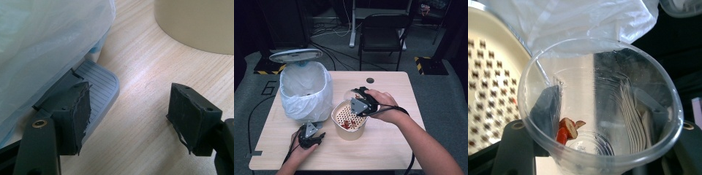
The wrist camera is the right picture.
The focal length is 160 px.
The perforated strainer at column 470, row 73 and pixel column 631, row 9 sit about 18 centimeters from each other.
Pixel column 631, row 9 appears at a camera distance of 17 centimeters.
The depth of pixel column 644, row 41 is 151 centimeters.
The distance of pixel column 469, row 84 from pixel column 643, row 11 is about 20 centimeters.
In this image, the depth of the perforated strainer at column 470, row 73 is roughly 14 centimeters.
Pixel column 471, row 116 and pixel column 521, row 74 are 7 centimeters apart.
